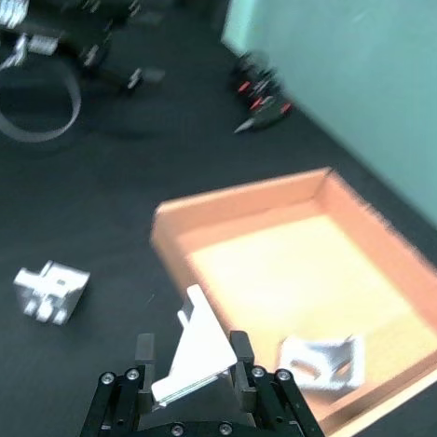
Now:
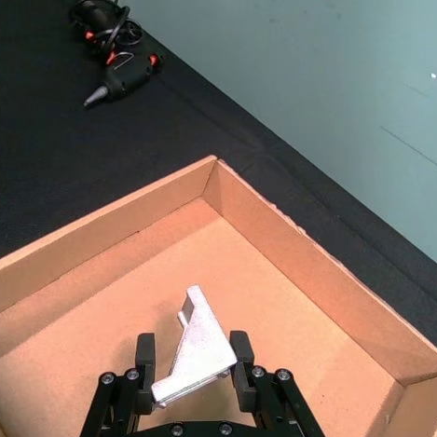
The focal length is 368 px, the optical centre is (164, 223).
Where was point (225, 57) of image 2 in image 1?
[342, 115]
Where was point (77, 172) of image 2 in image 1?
[228, 170]
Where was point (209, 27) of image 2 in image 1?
[330, 89]
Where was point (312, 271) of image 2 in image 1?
[387, 256]
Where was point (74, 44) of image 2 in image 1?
[230, 92]
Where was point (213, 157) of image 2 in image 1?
[325, 171]
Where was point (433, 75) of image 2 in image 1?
out of view
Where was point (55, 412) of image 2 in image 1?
[210, 287]
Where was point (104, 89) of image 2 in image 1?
[251, 121]
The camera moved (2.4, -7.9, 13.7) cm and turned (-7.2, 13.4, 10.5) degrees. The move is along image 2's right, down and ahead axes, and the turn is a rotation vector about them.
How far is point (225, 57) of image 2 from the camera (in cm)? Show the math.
Same point in image 1: (342, 115)
Lens distortion: small
Corrected for the turn = (342, 115) rotated by (7.2, -13.4, -10.5) degrees = (226, 50)
Parallax in y = 50 - 57 = -7 px, too small to triangulate
Estimated depth: about 70.9 cm
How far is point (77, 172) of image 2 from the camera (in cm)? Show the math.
Same point in image 1: (228, 170)
Lens distortion: small
Corrected for the turn = (228, 170) rotated by (7.2, -13.4, -10.5) degrees = (127, 119)
Parallax in y = 119 - 172 = -53 px
Pixels from centre = 119 - 223 = -104 px
Depth = (focal length * move down - pixels from centre * move ahead) / parallax = (368 * (-7.9) - (-104) * 13.7) / (-53) = (-2907.2 - (-1424.8)) / (-53) = -1482.4 / (-53) = 28.0 cm
